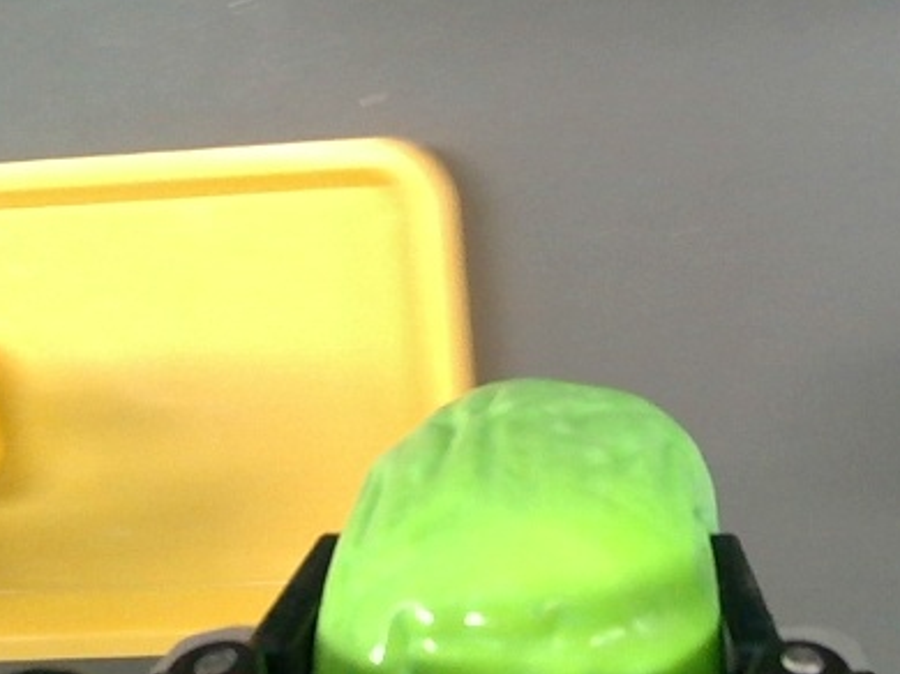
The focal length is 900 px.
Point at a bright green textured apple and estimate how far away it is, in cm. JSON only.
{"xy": [520, 652], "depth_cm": 11.3}
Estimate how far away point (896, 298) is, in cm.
46.1
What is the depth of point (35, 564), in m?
0.49
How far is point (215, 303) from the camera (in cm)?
47.0
